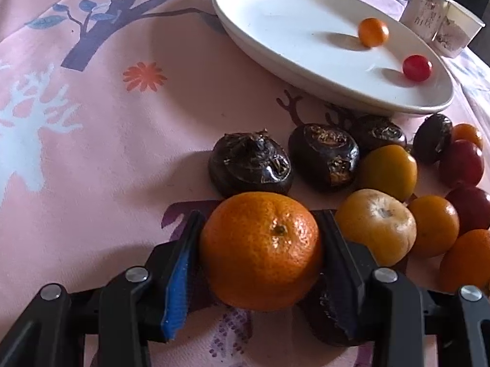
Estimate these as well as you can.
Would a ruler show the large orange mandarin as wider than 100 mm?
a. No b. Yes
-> a
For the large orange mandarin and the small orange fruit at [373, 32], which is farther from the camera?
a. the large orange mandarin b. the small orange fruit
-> b
